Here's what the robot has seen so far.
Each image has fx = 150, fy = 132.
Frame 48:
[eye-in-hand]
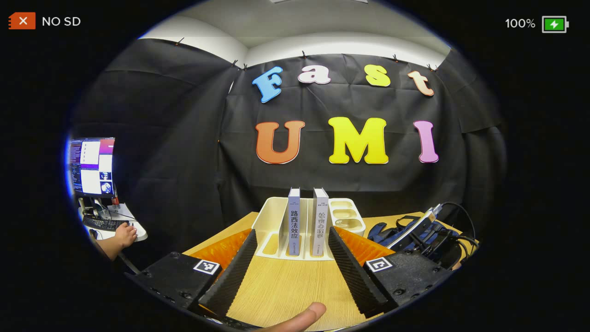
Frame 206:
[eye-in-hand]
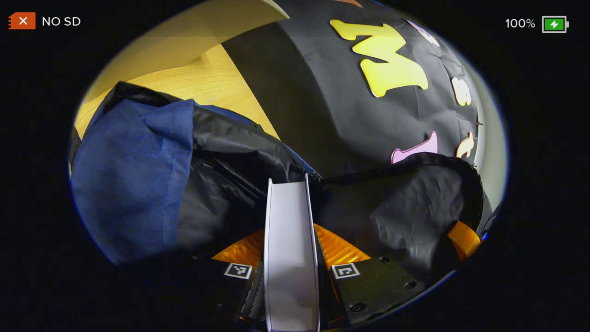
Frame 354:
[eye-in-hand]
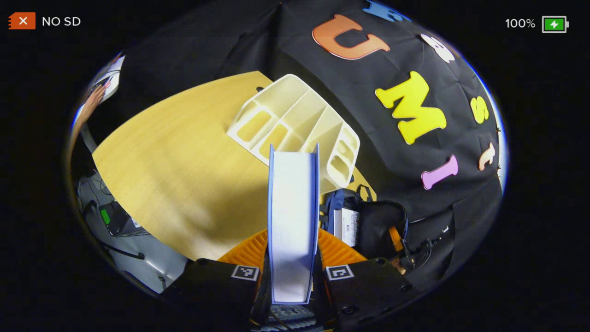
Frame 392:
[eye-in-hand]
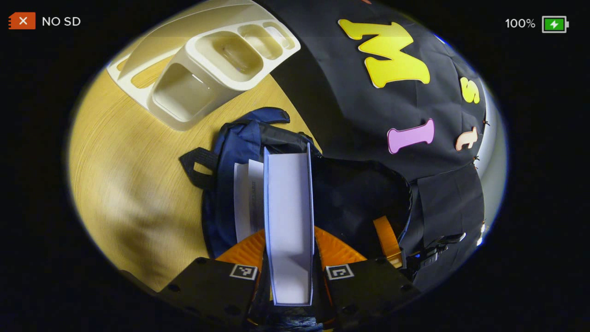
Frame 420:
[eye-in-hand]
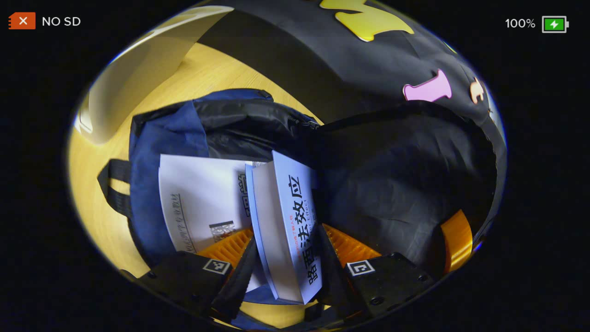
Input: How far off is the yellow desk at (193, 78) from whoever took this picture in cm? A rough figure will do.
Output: 18 centimeters
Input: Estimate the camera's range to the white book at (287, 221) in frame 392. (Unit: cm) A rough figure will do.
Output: 11 centimeters
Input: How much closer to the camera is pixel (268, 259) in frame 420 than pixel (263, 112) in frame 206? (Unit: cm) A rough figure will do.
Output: 28 centimeters
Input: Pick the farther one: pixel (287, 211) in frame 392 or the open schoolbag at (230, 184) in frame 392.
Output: The open schoolbag at (230, 184) in frame 392
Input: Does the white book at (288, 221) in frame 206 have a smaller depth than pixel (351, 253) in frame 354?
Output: No
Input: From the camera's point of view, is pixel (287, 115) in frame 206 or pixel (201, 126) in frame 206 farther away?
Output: Pixel (287, 115) in frame 206
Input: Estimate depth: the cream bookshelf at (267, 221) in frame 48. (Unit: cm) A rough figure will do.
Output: 51 centimeters
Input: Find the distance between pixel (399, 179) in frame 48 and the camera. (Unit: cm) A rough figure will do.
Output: 64 centimeters
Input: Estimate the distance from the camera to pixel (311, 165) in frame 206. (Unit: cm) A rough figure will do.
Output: 52 centimeters
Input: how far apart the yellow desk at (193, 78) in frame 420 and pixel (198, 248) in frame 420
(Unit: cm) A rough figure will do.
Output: 31 centimeters
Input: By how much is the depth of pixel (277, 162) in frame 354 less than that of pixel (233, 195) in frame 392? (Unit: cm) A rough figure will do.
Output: 9 centimeters
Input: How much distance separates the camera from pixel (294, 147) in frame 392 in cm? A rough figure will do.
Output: 31 centimeters
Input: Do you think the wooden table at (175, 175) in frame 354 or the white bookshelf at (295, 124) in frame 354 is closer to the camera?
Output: The wooden table
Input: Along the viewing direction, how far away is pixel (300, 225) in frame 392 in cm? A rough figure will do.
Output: 11 centimeters
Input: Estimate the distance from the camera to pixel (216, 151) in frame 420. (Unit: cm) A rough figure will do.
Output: 17 centimeters
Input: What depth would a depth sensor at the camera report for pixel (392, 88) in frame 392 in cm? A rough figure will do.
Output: 36 centimeters
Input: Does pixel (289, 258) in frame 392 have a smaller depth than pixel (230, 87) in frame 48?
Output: Yes
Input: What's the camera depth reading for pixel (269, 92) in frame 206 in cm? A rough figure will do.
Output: 34 centimeters
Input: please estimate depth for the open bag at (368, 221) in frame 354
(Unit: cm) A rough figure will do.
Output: 48 centimeters
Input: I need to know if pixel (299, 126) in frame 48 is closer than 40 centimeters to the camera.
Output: No
